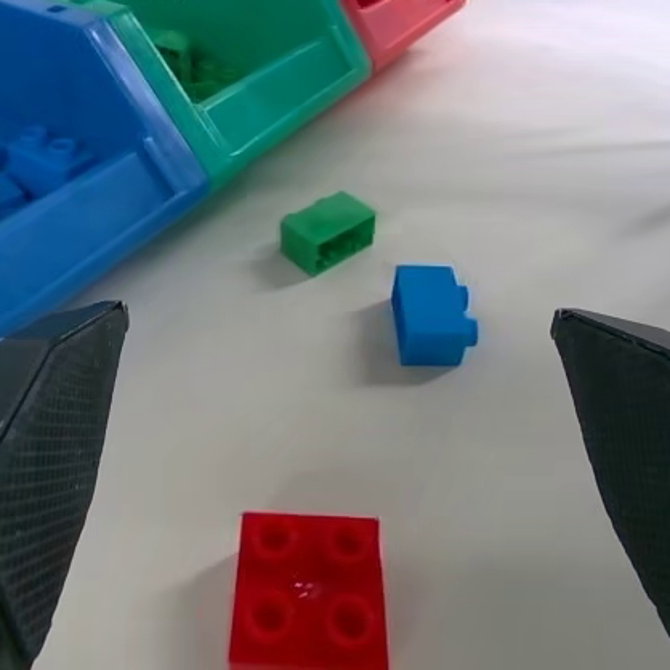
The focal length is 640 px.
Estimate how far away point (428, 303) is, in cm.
20.2
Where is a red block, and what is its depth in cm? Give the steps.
Location: (311, 609)
Edge pixels: (234, 590), (383, 590)
Apparent span = 383 − 234 = 149 px
Real span ≈ 3.0 cm
Depth = focal length × real span ÷ apparent span = 640 × 3.0 ÷ 149 = 12.9 cm
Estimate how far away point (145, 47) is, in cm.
21.3
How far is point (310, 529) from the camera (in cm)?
13.7
